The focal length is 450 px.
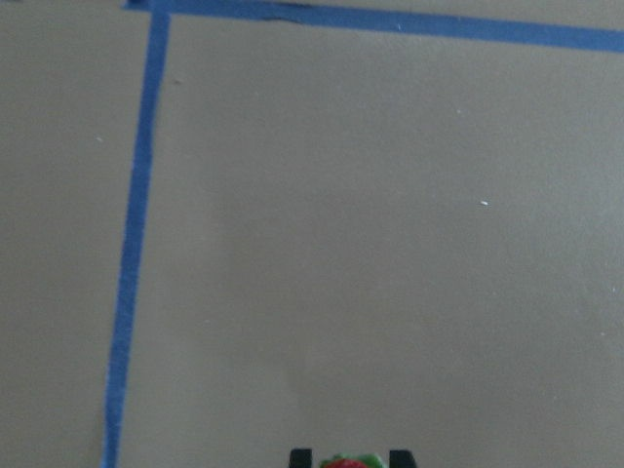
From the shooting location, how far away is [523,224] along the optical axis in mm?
217

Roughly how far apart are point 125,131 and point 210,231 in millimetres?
69

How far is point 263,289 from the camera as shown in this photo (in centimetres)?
22.6

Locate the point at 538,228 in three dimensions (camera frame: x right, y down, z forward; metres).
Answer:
(0.108, -0.002, 0.217)

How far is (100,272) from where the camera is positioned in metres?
0.233

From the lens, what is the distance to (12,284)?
236 mm

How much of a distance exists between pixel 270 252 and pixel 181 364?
0.072m

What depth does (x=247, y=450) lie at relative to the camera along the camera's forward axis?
22.4 centimetres

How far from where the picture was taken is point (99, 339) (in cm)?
23.1

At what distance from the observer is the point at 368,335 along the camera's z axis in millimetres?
221

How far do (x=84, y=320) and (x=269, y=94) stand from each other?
0.493 feet

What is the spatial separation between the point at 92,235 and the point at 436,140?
0.182m

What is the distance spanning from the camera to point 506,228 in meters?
0.218

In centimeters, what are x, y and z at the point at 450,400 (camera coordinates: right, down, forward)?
(6.6, 8.1, 21.7)

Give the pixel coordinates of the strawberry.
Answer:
(346, 462)
